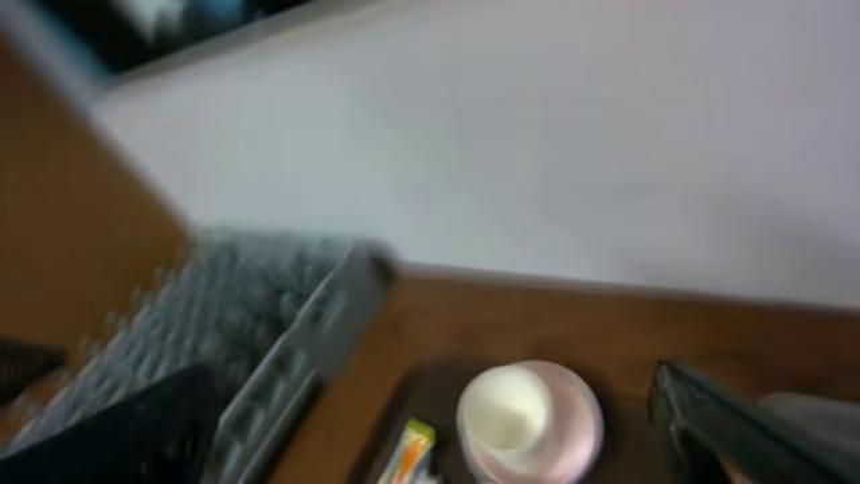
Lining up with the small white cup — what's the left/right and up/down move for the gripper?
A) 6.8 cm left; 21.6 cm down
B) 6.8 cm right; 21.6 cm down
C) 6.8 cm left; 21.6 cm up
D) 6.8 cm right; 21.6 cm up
B
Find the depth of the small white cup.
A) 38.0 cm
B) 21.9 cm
A
